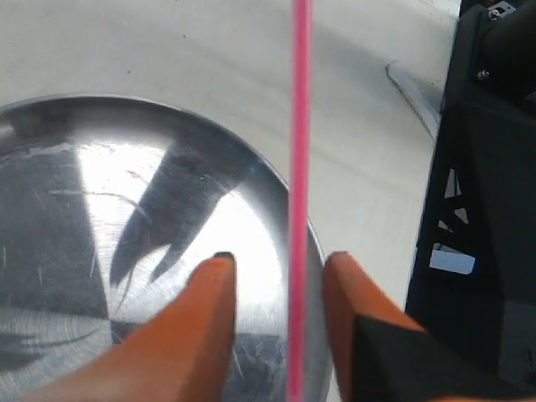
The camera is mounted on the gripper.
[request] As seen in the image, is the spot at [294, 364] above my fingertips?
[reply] no
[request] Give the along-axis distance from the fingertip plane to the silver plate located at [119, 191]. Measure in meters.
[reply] 0.14 m
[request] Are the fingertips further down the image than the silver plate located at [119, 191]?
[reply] yes
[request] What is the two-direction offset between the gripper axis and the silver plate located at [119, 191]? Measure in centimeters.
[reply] 10 cm left and 4 cm down
